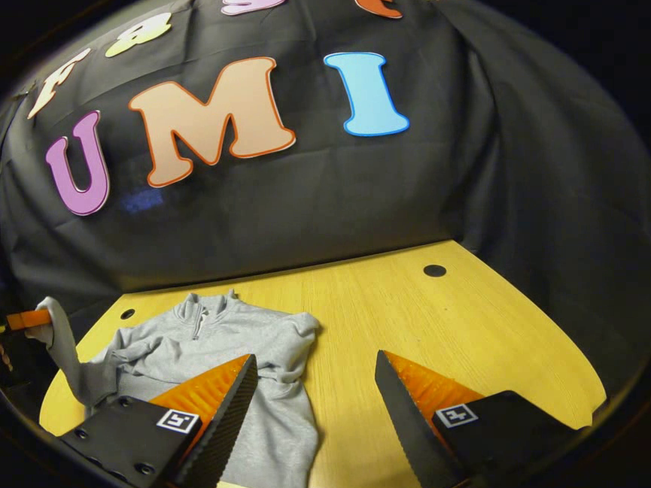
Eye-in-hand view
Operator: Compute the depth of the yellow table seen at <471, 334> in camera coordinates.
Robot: About 0.324m.
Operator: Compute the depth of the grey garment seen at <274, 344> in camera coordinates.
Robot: About 0.337m.
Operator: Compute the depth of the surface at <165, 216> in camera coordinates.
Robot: About 0.537m.
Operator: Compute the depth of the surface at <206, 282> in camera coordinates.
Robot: About 0.665m.
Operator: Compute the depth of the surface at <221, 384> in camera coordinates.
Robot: About 0.096m.
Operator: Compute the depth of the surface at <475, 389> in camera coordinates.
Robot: About 0.225m.
